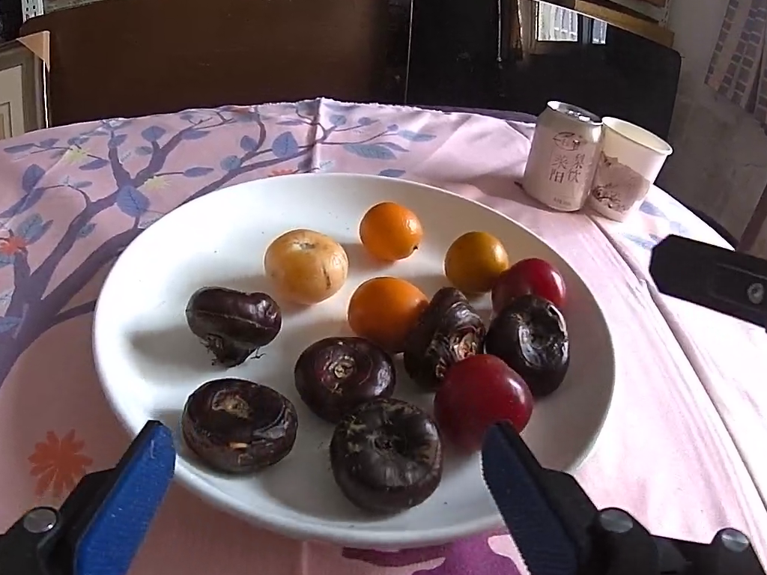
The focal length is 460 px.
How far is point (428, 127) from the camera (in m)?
0.492
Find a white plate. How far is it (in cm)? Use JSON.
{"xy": [154, 355], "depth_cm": 20.4}
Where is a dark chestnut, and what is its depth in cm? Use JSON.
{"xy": [385, 464], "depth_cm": 14.9}
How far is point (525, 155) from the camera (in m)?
0.464
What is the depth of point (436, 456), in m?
0.153
